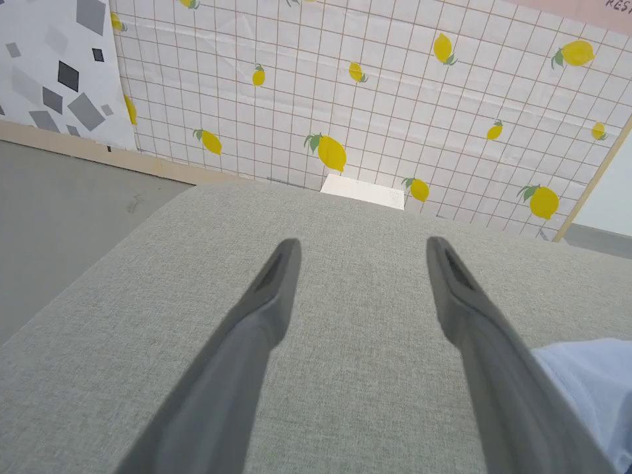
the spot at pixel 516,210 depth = 78.5 cm
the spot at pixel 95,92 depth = 85.7 cm
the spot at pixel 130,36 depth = 75.8 cm
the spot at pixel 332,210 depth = 34.3 cm
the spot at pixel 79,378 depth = 18.4 cm
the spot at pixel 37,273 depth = 66.9 cm
